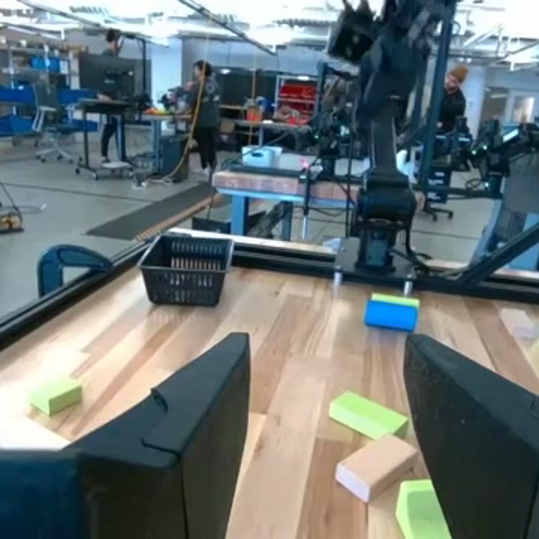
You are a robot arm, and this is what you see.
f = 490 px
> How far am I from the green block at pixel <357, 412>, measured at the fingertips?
0.325 metres
